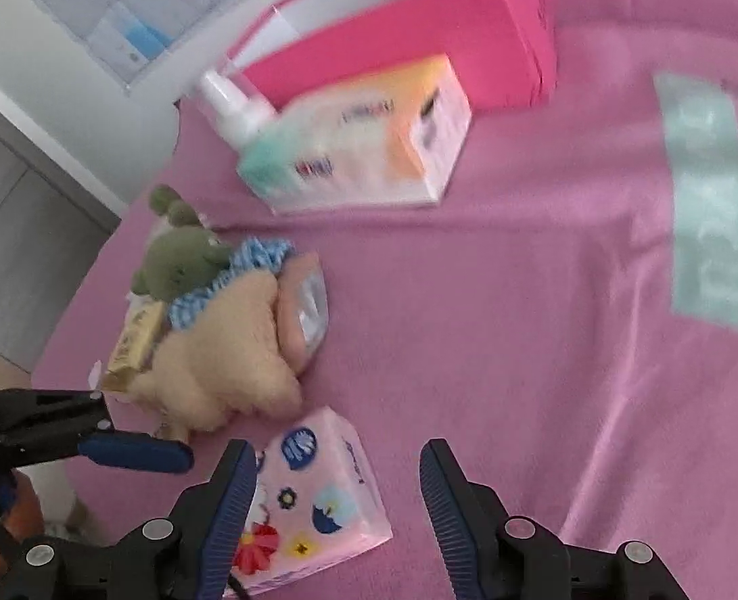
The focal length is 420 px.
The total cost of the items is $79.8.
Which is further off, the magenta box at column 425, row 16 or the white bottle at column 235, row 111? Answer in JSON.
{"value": "white bottle"}
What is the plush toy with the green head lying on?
The pinkish-purple cloth
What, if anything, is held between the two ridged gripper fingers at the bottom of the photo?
Nothing
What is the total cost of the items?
$79.8
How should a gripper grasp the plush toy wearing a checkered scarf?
Gently, around its soft body
